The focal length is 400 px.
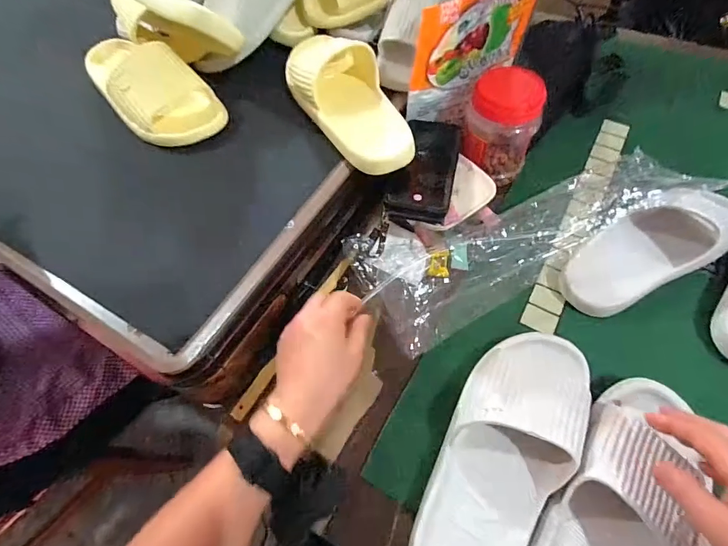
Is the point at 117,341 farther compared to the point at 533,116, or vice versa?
the point at 533,116

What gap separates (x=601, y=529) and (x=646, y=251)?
1.057 ft

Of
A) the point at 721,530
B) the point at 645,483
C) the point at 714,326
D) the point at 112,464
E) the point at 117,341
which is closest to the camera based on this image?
the point at 721,530

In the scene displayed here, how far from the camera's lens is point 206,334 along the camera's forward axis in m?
0.38

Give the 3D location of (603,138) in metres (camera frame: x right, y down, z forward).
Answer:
(0.379, -0.212, 0.616)

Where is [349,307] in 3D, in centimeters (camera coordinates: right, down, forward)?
(-1.4, 3.4, 38.5)

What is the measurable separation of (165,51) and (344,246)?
0.32 metres

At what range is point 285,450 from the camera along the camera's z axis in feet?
1.03

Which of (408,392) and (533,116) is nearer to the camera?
(408,392)

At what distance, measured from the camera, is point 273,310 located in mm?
455

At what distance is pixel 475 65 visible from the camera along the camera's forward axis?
19.66 inches

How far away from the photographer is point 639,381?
0.39m

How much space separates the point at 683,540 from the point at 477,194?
1.227 feet

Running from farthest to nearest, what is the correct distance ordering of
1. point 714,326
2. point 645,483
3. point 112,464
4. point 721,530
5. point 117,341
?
point 112,464
point 714,326
point 117,341
point 645,483
point 721,530

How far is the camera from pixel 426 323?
18.00 inches

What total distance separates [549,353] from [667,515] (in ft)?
0.52

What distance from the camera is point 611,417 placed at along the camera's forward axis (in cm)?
37.4

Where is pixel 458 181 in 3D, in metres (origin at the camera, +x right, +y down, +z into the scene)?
(0.121, -0.117, 0.501)

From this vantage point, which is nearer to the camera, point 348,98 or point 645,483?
point 645,483

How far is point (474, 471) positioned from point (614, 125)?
566mm

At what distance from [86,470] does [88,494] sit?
52mm

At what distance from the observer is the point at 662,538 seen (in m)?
0.31

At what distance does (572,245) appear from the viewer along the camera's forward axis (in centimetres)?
49.4
